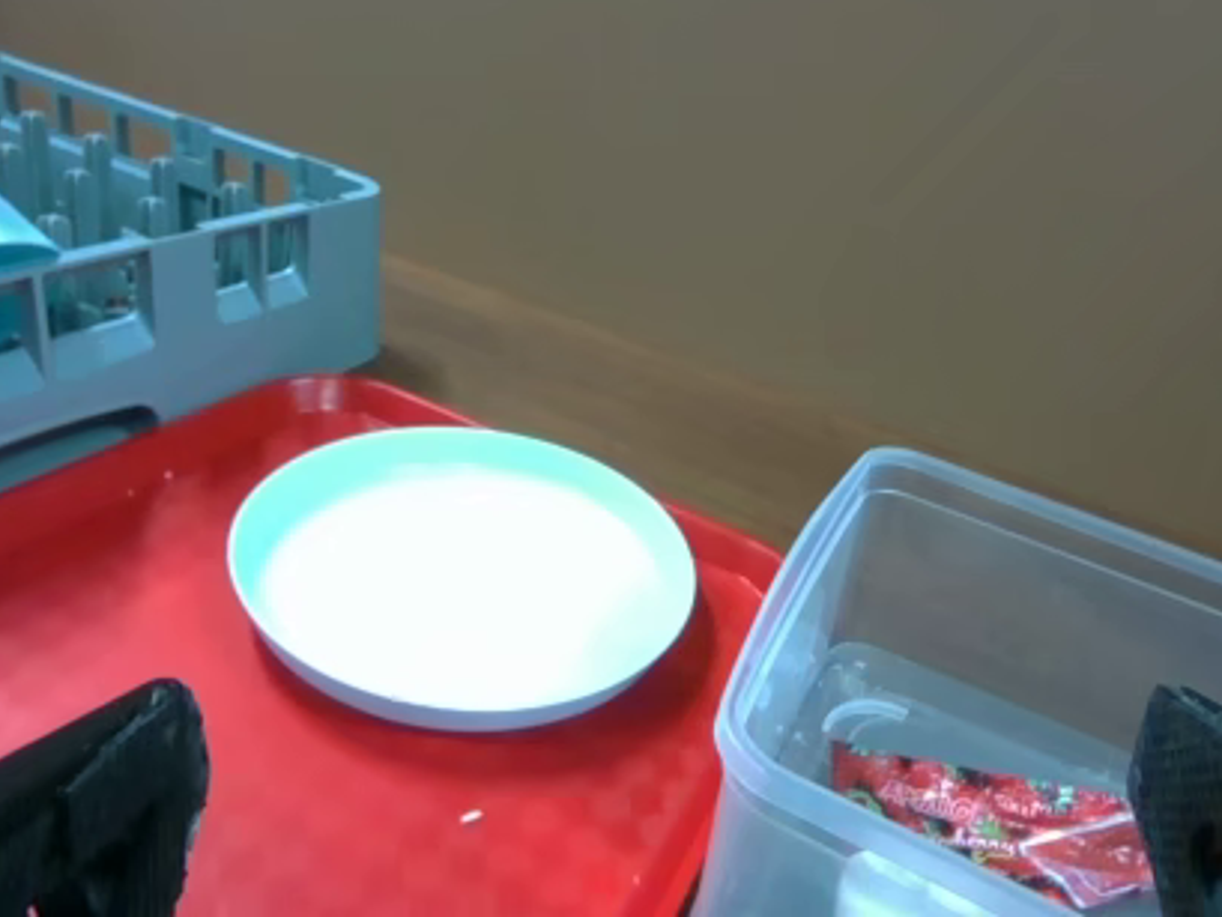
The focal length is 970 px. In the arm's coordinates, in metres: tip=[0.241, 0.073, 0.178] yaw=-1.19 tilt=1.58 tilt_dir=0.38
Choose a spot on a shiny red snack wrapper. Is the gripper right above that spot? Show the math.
Shiny red snack wrapper: pixel (1047, 831)
Spot straight below the gripper: below the picture
Offset right in the picture ≈ 0.165 m
Offset up in the picture ≈ 0.159 m
Picture right, in the arm's axes = (cos(yaw), sin(yaw)) = (cos(-1.19), sin(-1.19)) = (0.372, -0.928)
Picture up, in the arm's axes = (-sin(yaw), cos(yaw)) = (0.928, 0.372)
Move = offset right × picture right + offset up × picture up = 0.165 × (0.372, -0.928) + 0.159 × (0.928, 0.372) = (0.209, -0.094) m
Target = tip + move = (0.241, 0.073) + (0.209, -0.094) = (0.450, -0.021) m
Distance to move = √(0.209² + (-0.094)²) = 0.229 m
Lined up (within 0.02 m)? 0.229 ≥ 0.02, so no
